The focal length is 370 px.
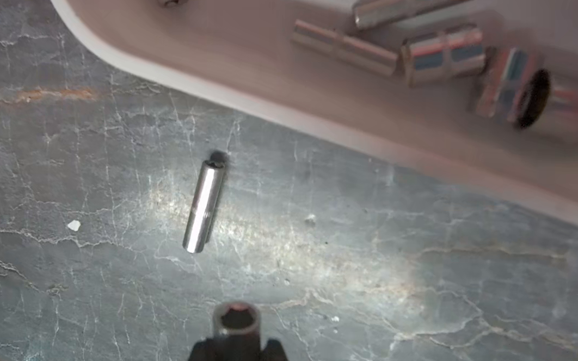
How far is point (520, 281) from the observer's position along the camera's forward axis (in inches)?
7.61

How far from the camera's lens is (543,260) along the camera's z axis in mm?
190

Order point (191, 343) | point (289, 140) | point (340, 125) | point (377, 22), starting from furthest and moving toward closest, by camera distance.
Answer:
point (191, 343) → point (289, 140) → point (377, 22) → point (340, 125)

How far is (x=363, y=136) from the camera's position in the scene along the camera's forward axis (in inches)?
4.65

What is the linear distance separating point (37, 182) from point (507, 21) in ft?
0.857

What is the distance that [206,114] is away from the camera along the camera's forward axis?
0.191 meters

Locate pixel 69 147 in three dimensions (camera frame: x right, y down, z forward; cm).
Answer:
(-13.2, -1.9, 20.3)

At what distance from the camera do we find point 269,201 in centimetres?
19.7

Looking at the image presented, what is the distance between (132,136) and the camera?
198mm

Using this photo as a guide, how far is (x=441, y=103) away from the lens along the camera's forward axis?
0.171 m

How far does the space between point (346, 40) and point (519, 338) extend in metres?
0.157

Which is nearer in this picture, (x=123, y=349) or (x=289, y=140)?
(x=289, y=140)

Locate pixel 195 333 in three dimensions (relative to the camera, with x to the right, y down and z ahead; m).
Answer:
(-0.058, 0.086, 0.222)

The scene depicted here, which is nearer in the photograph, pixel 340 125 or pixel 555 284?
pixel 340 125

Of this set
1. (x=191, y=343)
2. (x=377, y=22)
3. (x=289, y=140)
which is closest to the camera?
(x=377, y=22)

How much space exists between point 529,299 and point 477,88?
0.326 ft

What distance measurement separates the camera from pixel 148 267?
21.5cm

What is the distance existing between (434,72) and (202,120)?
0.364ft

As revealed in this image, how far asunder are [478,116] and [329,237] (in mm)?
85

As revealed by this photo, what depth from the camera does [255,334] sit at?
0.092 meters

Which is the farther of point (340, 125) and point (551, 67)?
point (551, 67)

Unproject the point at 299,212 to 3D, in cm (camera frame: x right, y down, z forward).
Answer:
(0.4, 1.5, 19.7)

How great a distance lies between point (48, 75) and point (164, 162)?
8.6cm
